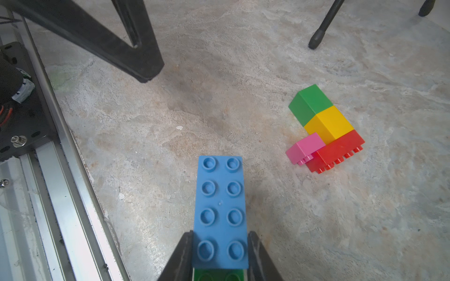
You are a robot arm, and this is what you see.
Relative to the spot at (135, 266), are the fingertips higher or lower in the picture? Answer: higher
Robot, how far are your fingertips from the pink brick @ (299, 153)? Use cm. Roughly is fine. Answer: 15 centimeters
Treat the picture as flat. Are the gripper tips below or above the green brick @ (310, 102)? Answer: below
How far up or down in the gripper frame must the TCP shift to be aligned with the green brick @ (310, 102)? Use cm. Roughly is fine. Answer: 4 centimeters up
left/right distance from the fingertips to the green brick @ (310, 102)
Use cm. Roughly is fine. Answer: 12 centimeters right
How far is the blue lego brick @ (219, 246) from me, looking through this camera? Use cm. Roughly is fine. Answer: 9 centimeters
